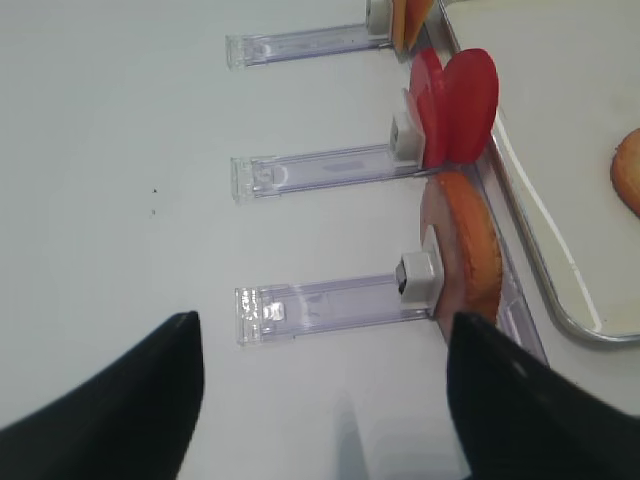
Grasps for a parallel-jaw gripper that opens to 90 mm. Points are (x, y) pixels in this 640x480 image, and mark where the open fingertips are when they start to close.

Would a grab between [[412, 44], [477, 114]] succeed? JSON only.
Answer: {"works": false, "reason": "finger_hits_object"}

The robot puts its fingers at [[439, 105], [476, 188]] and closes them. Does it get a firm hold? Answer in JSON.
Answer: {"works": false, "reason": "finger_hits_object"}

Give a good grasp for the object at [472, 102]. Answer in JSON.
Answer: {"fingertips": [[400, 95], [508, 111]]}

